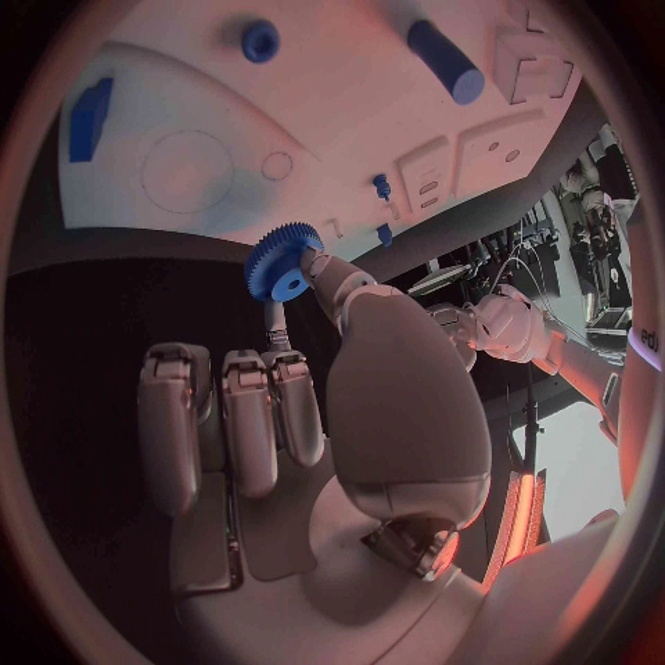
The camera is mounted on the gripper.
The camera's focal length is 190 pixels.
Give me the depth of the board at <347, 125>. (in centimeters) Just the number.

9.6

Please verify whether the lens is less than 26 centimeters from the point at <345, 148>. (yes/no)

yes

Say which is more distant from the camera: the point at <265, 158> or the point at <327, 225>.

point at <327, 225>

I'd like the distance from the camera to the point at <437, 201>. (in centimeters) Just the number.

20.5

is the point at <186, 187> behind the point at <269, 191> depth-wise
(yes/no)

no

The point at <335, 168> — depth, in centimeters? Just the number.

13.5

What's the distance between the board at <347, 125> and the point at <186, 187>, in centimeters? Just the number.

11.6

